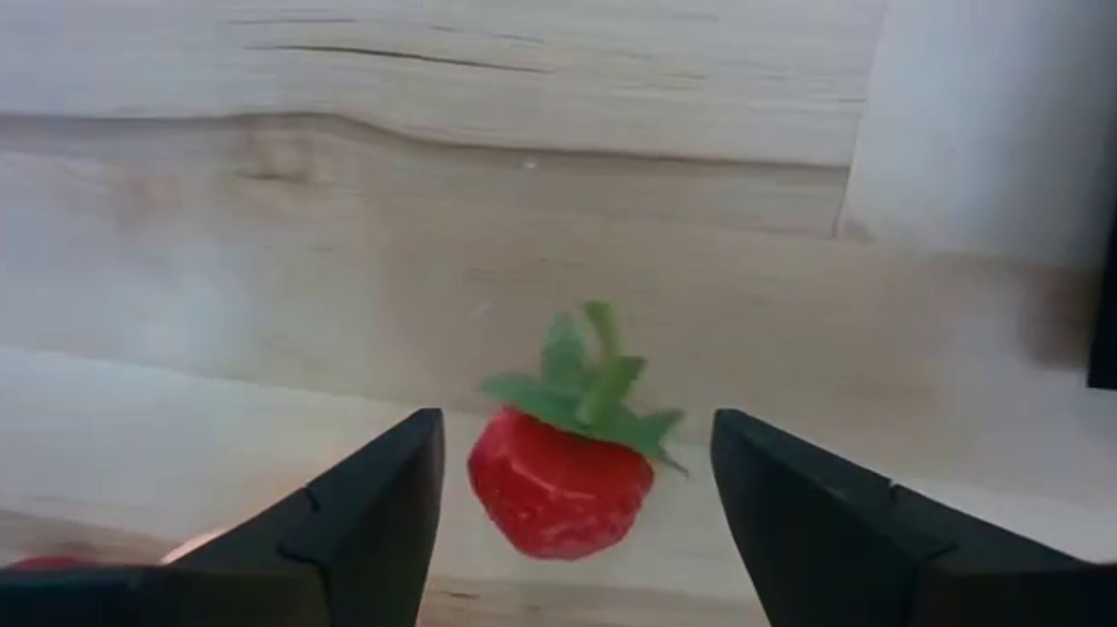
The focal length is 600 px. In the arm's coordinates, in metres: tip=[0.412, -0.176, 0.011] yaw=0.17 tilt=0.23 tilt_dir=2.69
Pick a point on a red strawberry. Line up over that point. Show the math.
Red strawberry: at (559, 486)
Spot straight below the gripper: (601, 410)
Error right in the picture ≈ -0.007 m
Error up in the picture ≈ -0.010 m
Picture right, in the arm's axes = (cos(yaw), sin(yaw)) = (cos(0.17), sin(0.17)) = (0.986, 0.169)
Picture up, in the arm's axes = (-sin(yaw), cos(yaw)) = (-0.169, 0.986)
Move = error right × picture right + error up × picture up = -0.007 × (0.986, 0.169) + (-0.010) × (-0.169, 0.986) = (-0.005, -0.011) m
Goal = tip + move = (0.412, -0.176) + (-0.005, -0.011) = (0.407, -0.187) m
Distance to move = √((-0.005)² + (-0.011)²) = 0.012 m
Lined up before the move (within 0.02 m)? 0.012 < 0.02, so yes
